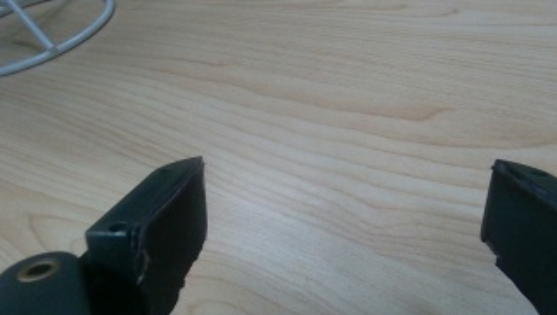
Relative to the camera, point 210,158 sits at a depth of 0.182 meters.
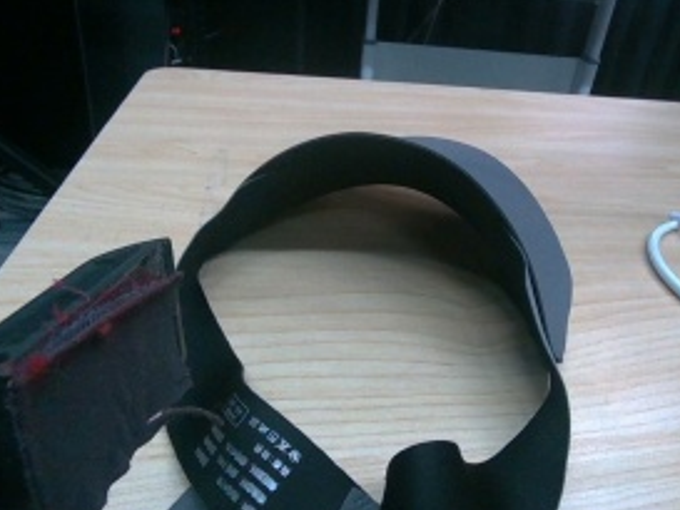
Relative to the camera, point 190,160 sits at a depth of 0.346 meters.
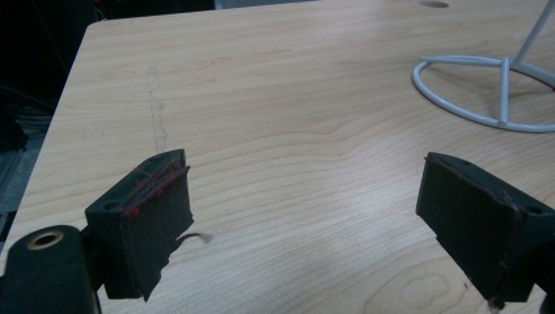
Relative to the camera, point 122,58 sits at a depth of 0.318 meters.
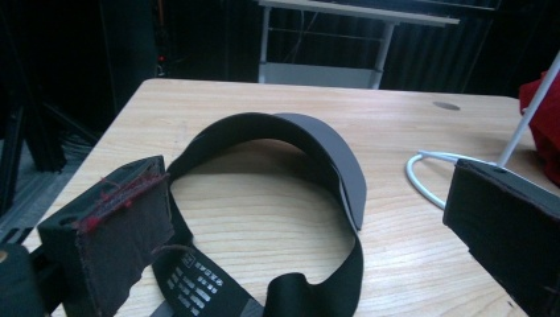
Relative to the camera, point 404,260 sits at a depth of 0.198 meters.
